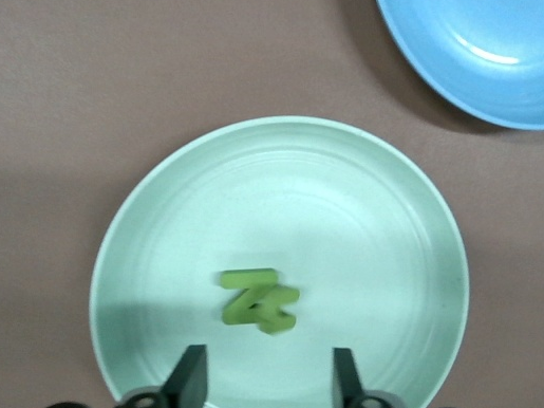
Q: Using depth, how far is the surface at x=58, y=240 from the surface at x=144, y=31 (mm)? Answer in a sentence.
A: Taking depth into account, the surface at x=58, y=240 and the surface at x=144, y=31 are 116 mm apart.
Q: Estimate the distance from the camera to the surface at x=472, y=98. Report lengths in mm. Answer in a sentence.
A: From the lens, the surface at x=472, y=98 is about 215 mm away.
Q: how far away is the surface at x=413, y=127 from the surface at x=472, y=98
Report lengths in mm. Answer in a sentence.
A: The distance of the surface at x=472, y=98 from the surface at x=413, y=127 is about 34 mm.
Q: Estimate depth: the surface at x=413, y=127. Report lengths in mm. Answer in a sentence.
A: In this image, the depth of the surface at x=413, y=127 is roughly 231 mm.
Q: What is the depth value of the surface at x=58, y=240 (mm)? Tell me briefly.
A: The depth of the surface at x=58, y=240 is 219 mm.
